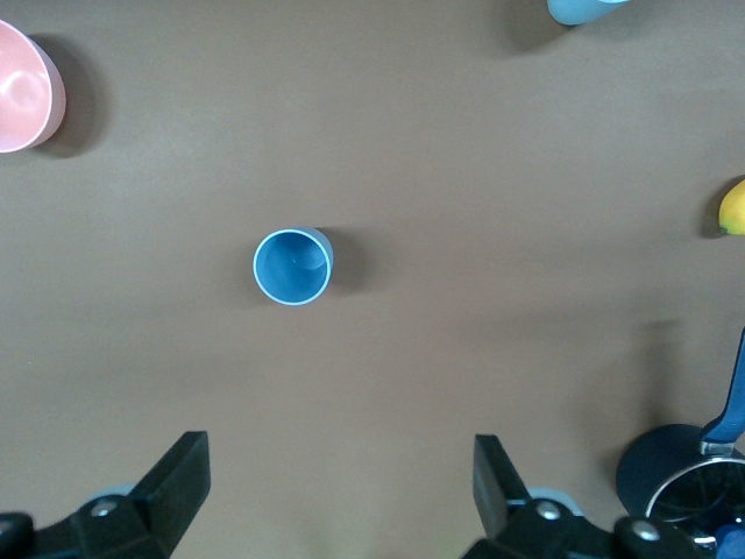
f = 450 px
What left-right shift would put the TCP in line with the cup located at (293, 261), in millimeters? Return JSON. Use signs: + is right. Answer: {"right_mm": -87}
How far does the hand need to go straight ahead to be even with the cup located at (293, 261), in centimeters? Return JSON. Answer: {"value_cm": 40.7}
